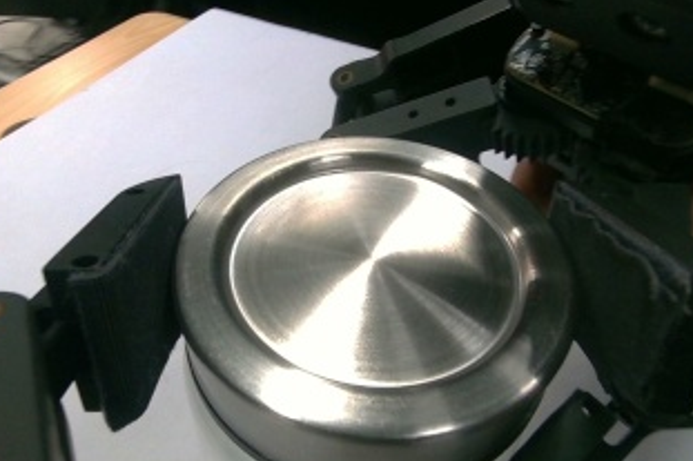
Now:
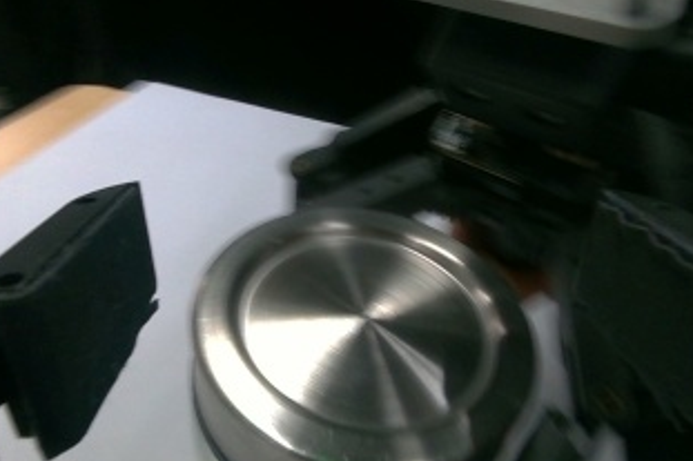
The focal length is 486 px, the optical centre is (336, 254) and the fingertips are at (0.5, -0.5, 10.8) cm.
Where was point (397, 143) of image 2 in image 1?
[460, 59]
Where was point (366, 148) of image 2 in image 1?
[420, 60]
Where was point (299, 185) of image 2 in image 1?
[340, 101]
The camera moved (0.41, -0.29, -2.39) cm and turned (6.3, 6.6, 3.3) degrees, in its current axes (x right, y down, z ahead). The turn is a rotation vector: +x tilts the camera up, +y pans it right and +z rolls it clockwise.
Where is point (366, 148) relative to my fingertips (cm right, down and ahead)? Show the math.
In image 1: (420, 60)
Lens distortion: small
Corrected for the turn = (420, 60) rotated by (-6.3, -6.6, -3.3) degrees = (352, 119)
Shift in y = 119 − 148 = -29 px
Pixels from centre = 119 − 254 = -135 px
Depth = (focal length × move down − pixels from centre × move ahead) / shift = (486 × (-0.29) − (-135) × (-2.39)) / (-29) = (-140.94 − 322.65) / (-29) = -463.59 / (-29) = 16.0 cm
Right of the camera = (x − centre x) × depth / focal length = (366 − 336) × 16.0 / 486 = 1.0 cm
Down from the camera = (y − centre y) × depth / focal length = (148 − 254) × 16.0 / 486 = -3.5 cm
From the fingertips = (right, down, depth) − fingertips = (1.0, -3.5, 16.0) − (0.5, -0.5, 10.8) = (0.5, -3.0, 5.2) cm
Between the fingers? no
